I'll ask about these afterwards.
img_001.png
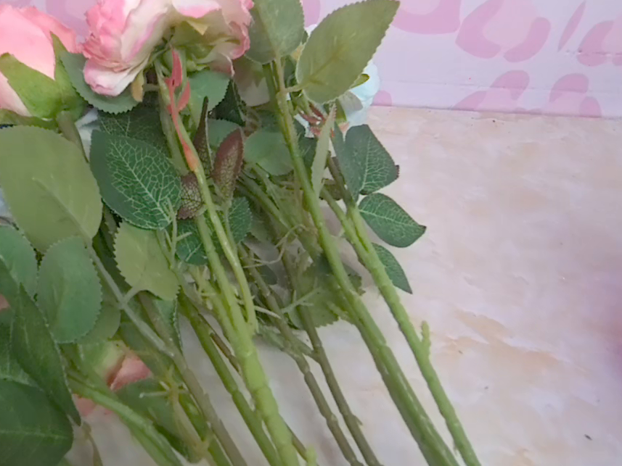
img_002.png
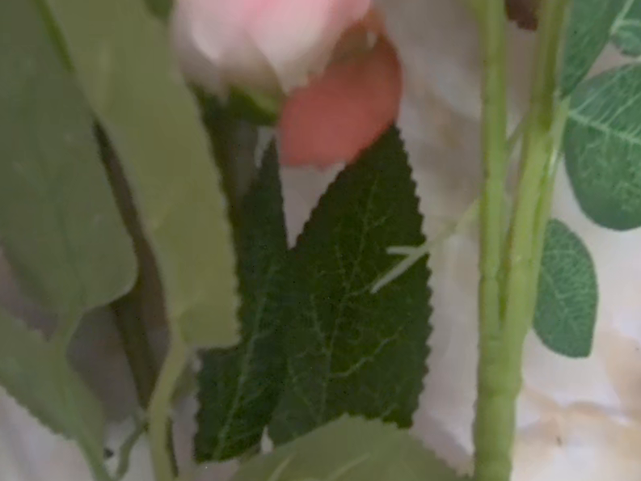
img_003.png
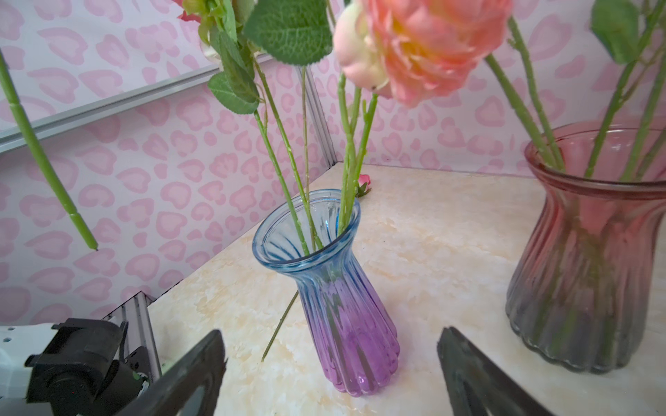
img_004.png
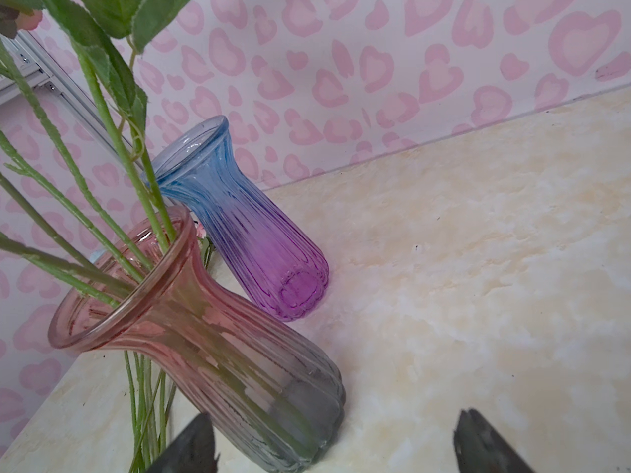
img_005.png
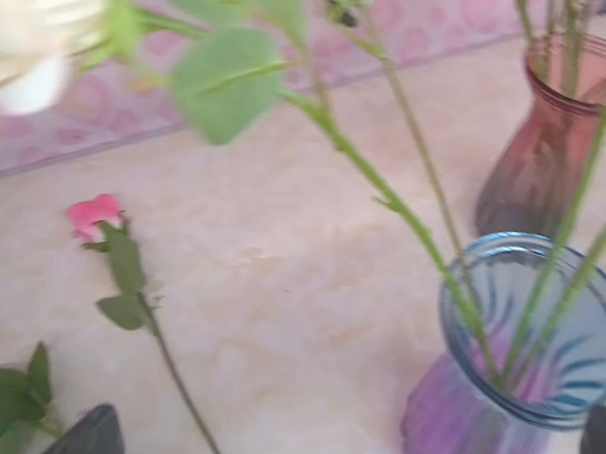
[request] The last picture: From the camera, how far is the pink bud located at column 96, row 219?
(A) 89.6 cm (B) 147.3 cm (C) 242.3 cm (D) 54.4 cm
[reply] (D) 54.4 cm
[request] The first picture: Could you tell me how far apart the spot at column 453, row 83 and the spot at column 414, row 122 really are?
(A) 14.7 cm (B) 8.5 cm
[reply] (B) 8.5 cm
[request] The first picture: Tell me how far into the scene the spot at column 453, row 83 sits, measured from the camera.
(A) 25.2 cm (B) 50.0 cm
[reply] (B) 50.0 cm
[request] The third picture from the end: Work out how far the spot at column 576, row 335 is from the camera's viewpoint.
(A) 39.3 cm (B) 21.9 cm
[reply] (B) 21.9 cm
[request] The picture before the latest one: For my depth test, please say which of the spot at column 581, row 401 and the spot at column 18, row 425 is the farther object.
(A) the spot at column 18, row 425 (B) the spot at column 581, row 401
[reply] (A) the spot at column 18, row 425
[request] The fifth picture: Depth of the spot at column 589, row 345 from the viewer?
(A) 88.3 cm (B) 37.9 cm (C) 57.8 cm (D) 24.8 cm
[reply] (D) 24.8 cm
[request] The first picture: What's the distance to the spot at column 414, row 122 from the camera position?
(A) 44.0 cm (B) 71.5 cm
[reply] (A) 44.0 cm
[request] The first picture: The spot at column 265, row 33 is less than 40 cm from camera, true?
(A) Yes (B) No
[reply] (A) Yes
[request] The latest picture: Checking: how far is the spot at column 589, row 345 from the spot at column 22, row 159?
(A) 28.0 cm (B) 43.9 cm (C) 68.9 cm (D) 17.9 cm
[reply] (C) 68.9 cm
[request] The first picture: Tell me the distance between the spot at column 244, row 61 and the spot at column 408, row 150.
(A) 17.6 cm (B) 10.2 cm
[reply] (A) 17.6 cm
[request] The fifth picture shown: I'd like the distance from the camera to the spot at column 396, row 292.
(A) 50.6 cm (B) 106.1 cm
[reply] (A) 50.6 cm
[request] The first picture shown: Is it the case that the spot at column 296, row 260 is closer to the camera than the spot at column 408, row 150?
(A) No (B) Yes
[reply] (B) Yes
